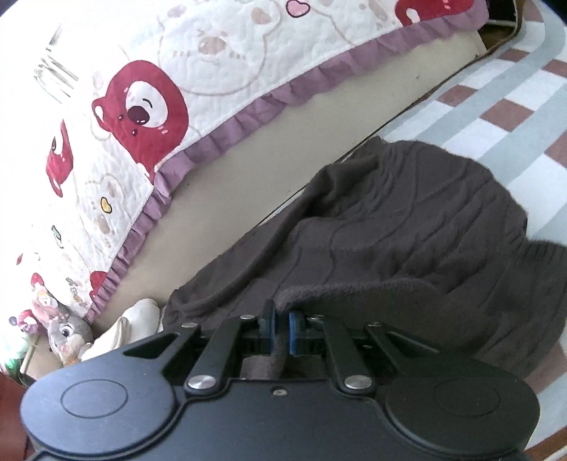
Prompt: does the point at (139,167) sit further than 8 inches away from the lens
(yes/no)
Response: yes

Prompt: Say the depth of the point at (304,202). (in inches) Roughly is fine. Tell me briefly.
Response: The depth at the point at (304,202) is 15 inches.

Prompt: Does the point at (463,144) or the point at (224,68) sit farther from the camera? Answer in a sentence.
Response: As for the point at (463,144) and the point at (224,68), the farther away is the point at (224,68).

Prompt: Estimate depth: the point at (467,98). (in inches) Roughly is fine. Use a full sentence.
Response: The distance from the camera to the point at (467,98) comes out to 12 inches.

Prompt: What's the distance from my viewpoint to the point at (328,196), in inches? Roughly is fine. Tell me briefly.
Response: The point at (328,196) is at a depth of 15 inches.

